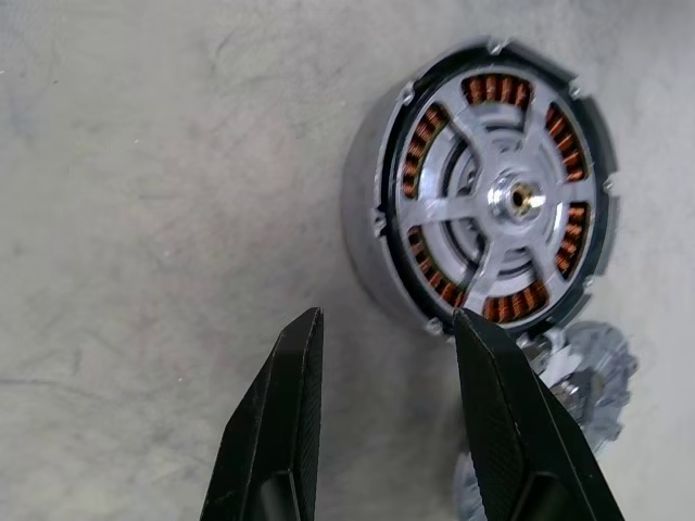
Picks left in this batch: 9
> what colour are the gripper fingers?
Black
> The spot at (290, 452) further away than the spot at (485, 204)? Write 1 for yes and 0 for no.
0
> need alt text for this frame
Wrist-camera view of a spoked round motor on a plain surface near an open gripper.
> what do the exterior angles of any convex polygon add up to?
They add up to 360 degrees, taking one at each vertex.
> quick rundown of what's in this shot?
A round metal motor with visible copper windings lies on a grey surface beside a greyish, partly hidden part, with two gripper fingers reaching in from the bottom edge.
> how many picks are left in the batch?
9 picks
